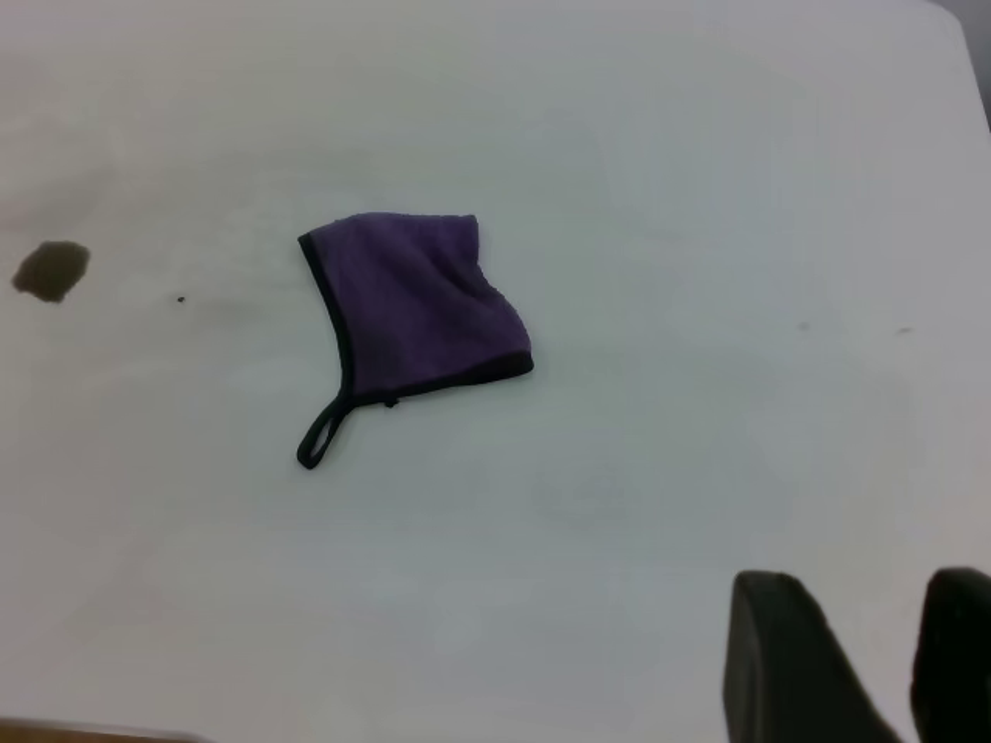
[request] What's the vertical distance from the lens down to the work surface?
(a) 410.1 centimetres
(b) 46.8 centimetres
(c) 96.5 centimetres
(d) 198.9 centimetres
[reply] b
